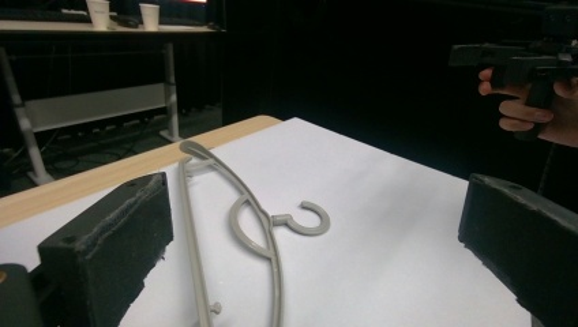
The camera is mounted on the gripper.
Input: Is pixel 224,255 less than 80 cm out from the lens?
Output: Yes.
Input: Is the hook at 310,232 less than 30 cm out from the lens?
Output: No.
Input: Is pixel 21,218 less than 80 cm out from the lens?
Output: Yes.
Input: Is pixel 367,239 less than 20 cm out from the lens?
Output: No.
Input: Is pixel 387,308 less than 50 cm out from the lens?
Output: Yes.
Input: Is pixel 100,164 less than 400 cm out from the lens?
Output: Yes.
